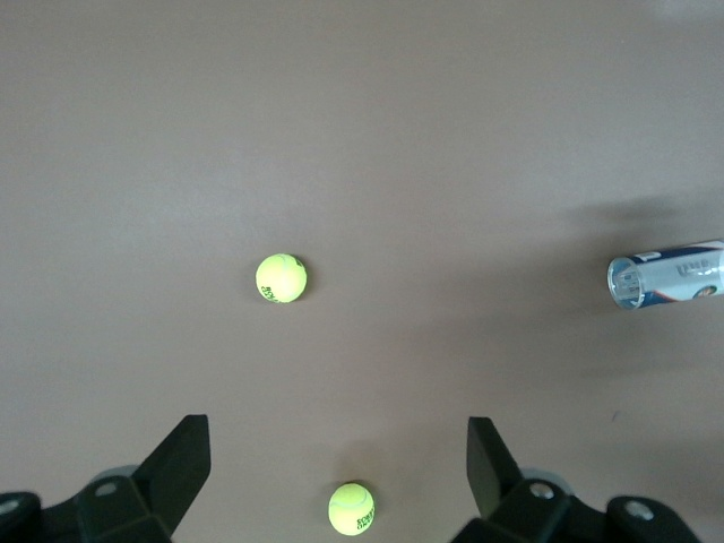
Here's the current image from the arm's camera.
depth at the can at (668, 277): 58.5 centimetres
distance between the surface at (703, 367) and the can at (668, 277): 19.4 centimetres
depth at the surface at (57, 415): 65.9 centimetres
the surface at (663, 79) z-depth: 62.1 centimetres
